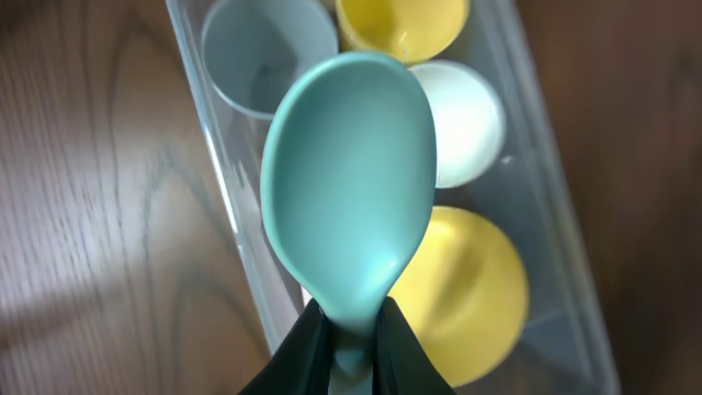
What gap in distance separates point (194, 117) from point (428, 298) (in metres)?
0.228

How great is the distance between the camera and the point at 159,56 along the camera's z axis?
0.277 m

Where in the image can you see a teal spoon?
(351,180)

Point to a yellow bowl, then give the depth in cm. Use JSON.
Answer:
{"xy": [472, 291], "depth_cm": 25.8}

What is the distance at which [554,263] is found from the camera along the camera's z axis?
311 millimetres

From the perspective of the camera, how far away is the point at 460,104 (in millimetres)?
218

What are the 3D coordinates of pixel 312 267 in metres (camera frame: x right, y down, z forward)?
(-0.008, 0.015, 0.076)

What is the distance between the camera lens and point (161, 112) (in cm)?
27.7

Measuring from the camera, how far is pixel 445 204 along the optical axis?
300mm

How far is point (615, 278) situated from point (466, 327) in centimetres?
16.8

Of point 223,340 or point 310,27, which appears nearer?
point 310,27

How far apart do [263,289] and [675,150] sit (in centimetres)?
38.6

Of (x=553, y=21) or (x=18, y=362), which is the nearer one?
(x=18, y=362)

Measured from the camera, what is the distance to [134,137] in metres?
0.275

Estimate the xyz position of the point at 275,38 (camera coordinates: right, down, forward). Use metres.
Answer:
(-0.050, -0.110, 0.248)

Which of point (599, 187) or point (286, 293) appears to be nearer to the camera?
point (286, 293)

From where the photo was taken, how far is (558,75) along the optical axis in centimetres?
31.2

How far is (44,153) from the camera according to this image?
0.879ft

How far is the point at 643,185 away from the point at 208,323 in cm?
39.5
